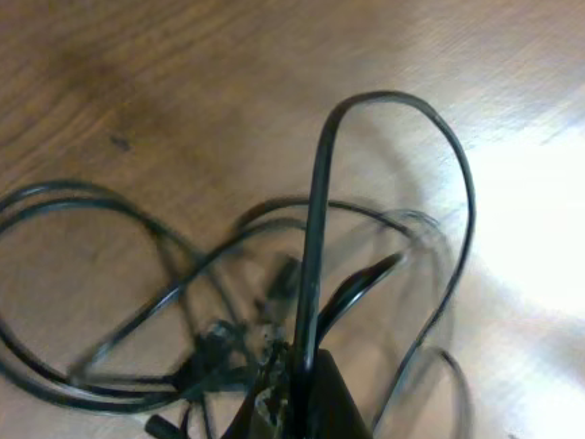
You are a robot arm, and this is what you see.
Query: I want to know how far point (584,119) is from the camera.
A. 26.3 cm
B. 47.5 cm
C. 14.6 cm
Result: A
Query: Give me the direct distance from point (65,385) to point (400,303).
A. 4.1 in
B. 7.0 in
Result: B
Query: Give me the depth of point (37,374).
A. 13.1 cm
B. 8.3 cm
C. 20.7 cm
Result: C
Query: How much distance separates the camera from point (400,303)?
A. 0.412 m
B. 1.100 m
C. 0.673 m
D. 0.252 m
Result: D
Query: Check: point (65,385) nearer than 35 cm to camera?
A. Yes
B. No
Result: A
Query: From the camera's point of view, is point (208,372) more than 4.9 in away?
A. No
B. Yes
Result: B
